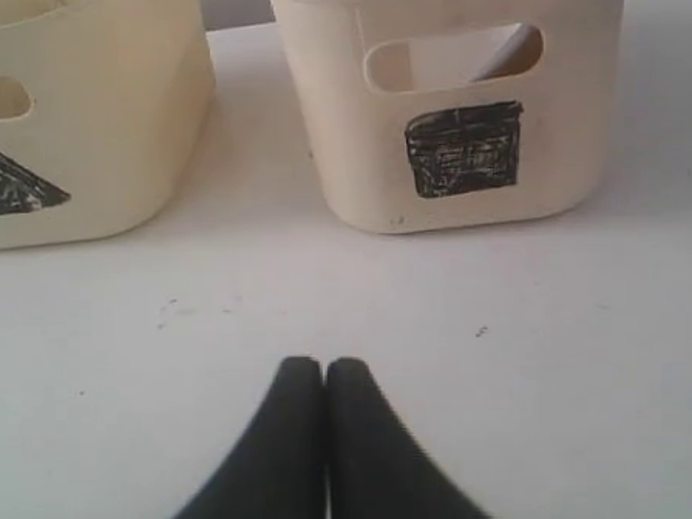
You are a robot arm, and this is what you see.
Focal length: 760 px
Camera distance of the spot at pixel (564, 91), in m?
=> 0.366
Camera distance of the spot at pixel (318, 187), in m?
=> 0.491
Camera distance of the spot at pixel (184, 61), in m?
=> 0.536
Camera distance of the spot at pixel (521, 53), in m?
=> 0.354
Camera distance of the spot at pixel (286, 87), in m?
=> 0.619
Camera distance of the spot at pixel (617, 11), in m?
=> 0.345
